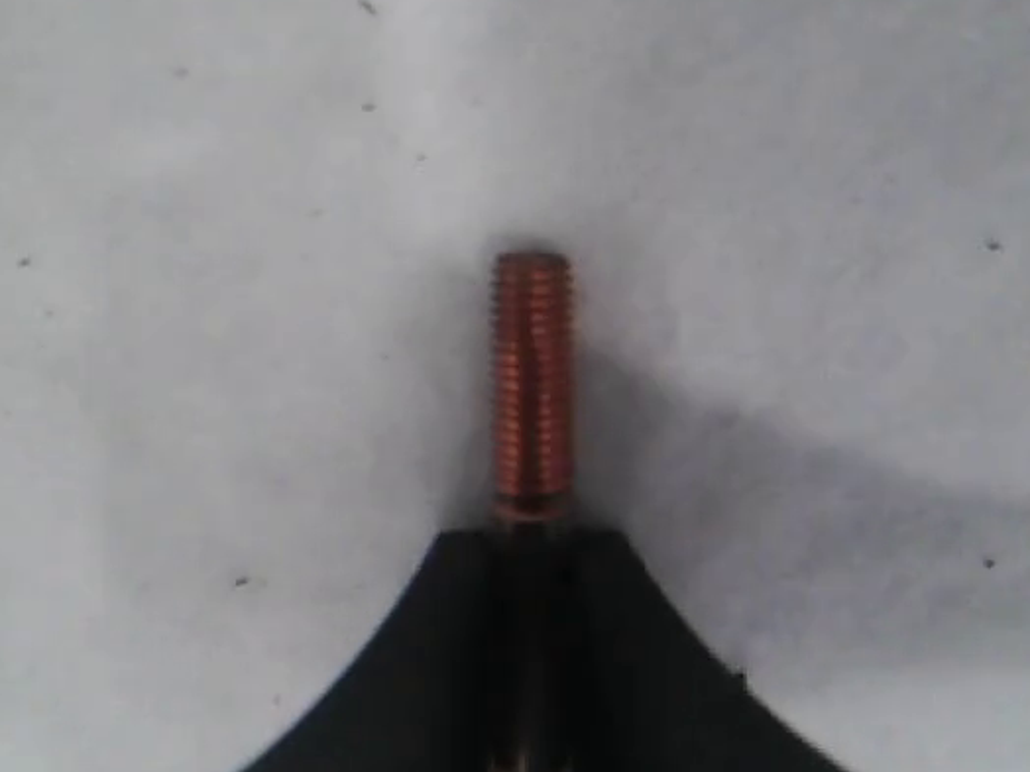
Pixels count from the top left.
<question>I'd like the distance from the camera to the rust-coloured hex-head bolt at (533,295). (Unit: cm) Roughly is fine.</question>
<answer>approximately 11 cm</answer>
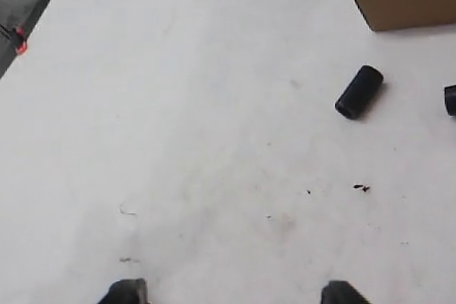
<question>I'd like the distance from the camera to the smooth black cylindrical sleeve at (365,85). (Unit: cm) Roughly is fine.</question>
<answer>approximately 35 cm</answer>
